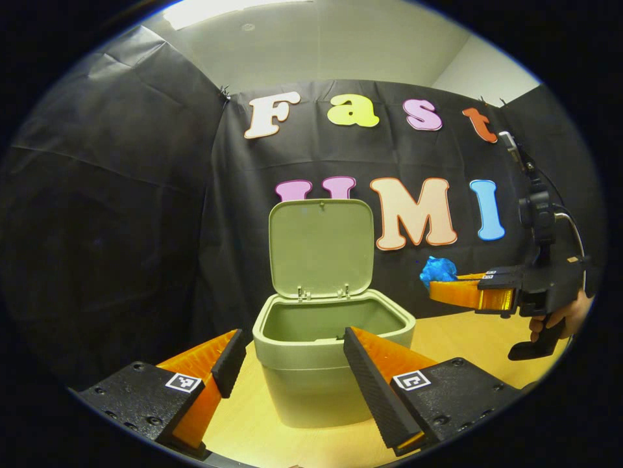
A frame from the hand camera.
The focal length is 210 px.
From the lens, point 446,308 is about 687 mm away.
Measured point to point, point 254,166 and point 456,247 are 921 mm apart.
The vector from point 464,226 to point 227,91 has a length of 1413 mm.
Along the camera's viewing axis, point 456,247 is 677 mm out.
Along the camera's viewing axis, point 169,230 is 571 mm out.
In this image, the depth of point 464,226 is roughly 670 mm.
